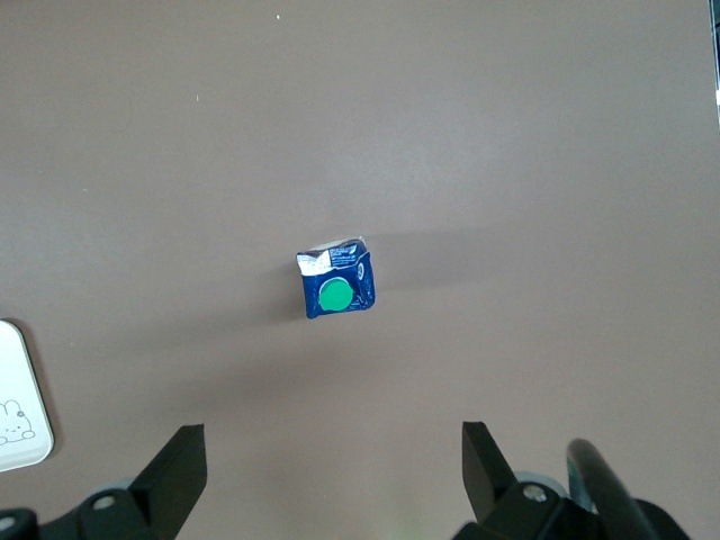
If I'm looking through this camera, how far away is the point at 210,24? 586 millimetres.
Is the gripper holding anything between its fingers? No, it's empty.
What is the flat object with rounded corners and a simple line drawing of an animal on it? It is a white, flat, smooth item, only partly in view, with a cartoon animal drawn on it.
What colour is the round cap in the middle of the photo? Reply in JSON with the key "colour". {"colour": "green"}
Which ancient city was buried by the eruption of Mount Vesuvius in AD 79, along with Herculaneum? Pompeii
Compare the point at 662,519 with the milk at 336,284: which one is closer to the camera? The point at 662,519, by the look of it.
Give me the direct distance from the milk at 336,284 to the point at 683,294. The distance is about 554 millimetres.
